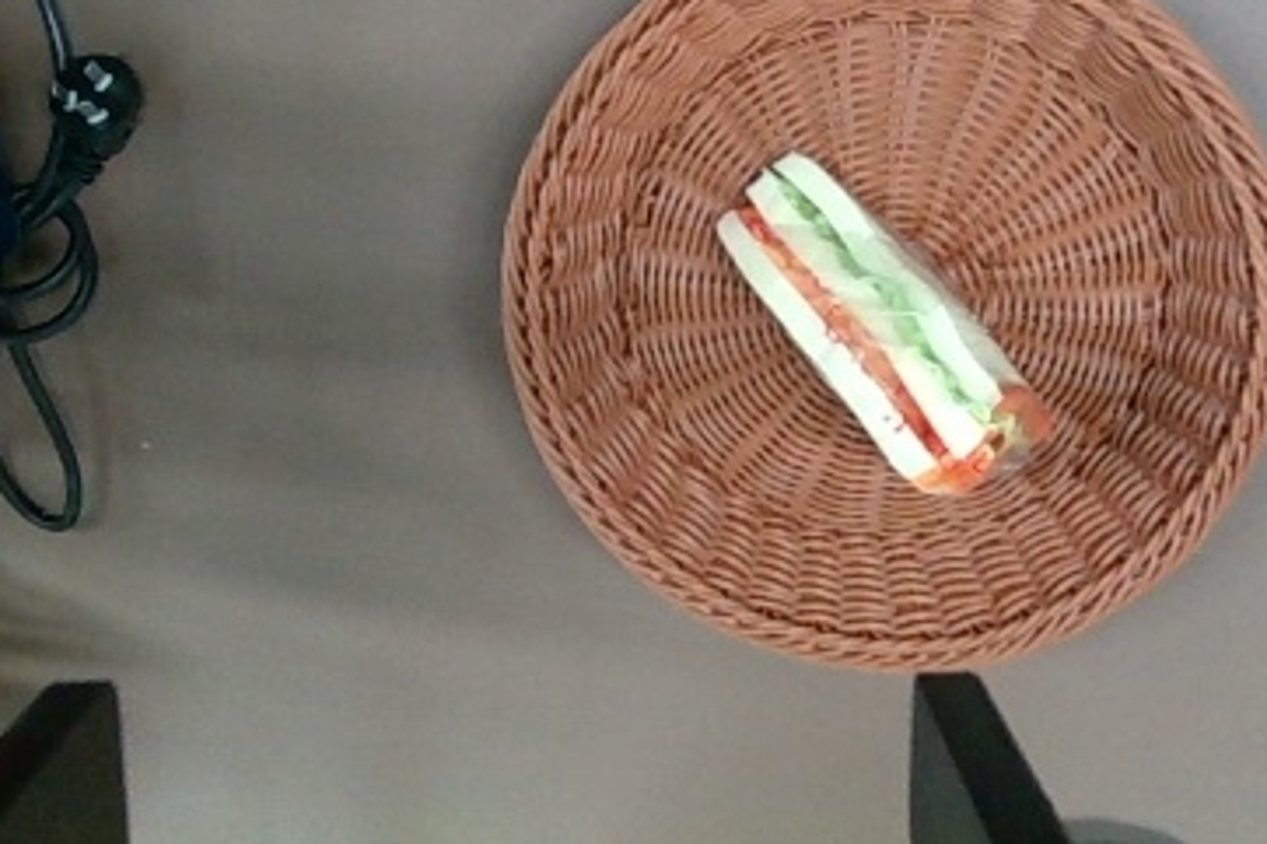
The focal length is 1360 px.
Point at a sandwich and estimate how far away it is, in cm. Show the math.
Pixel: (883, 323)
Opposite edges: (818, 370), (936, 276)
Apparent span = √((936 − 818)² + (370 − 276)²) = 151 px
Physical span ≈ 5.2 cm
Distance = focal length × physical span ÷ apparent span = 1360 × 5.2 ÷ 151 = 46.8 cm
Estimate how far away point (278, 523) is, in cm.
63.2
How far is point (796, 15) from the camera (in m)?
0.517
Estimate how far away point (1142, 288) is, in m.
0.533
